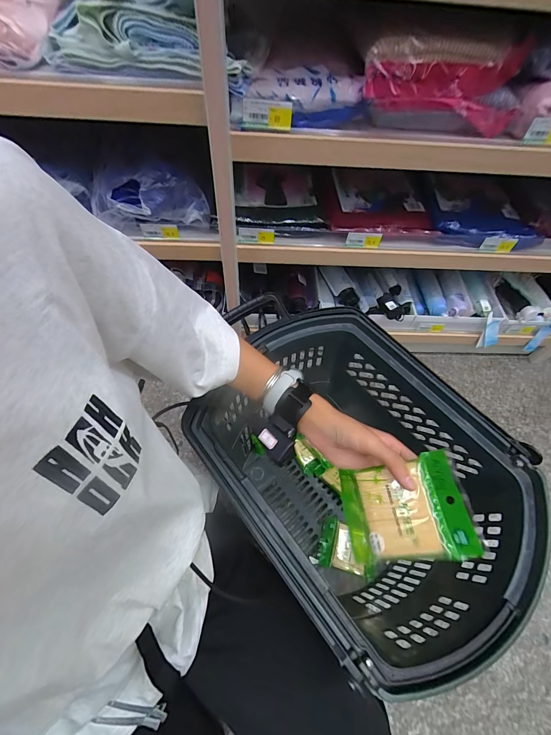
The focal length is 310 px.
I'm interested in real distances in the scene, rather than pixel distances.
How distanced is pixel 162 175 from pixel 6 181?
552mm

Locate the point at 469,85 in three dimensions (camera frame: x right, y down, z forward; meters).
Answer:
(0.333, -0.482, 0.532)

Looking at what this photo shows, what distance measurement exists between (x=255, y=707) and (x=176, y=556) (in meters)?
0.255

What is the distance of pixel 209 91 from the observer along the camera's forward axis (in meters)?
0.416

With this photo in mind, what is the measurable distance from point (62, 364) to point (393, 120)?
62.2cm

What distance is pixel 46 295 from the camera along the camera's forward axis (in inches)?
6.42

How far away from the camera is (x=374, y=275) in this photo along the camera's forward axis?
2.887 ft

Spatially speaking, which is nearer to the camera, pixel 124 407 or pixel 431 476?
pixel 124 407

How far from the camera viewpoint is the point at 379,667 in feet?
1.070

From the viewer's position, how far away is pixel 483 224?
2.233 ft

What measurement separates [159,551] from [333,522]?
490mm

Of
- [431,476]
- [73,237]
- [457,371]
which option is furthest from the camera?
[457,371]

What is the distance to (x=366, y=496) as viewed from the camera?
331mm

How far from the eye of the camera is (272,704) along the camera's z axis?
0.368 metres

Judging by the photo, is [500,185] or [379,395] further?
[500,185]

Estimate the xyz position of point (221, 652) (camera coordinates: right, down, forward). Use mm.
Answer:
(-67, 351, 383)

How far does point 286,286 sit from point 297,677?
0.787 m

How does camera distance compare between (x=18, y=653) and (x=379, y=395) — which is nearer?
(x=18, y=653)

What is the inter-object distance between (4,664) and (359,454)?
32.1 centimetres

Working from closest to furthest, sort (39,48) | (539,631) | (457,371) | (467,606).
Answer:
(467,606) → (39,48) → (539,631) → (457,371)

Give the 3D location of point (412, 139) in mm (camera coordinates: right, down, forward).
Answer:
(235, -391, 533)

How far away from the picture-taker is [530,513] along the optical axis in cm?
41.9

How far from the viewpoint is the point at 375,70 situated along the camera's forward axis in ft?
1.523
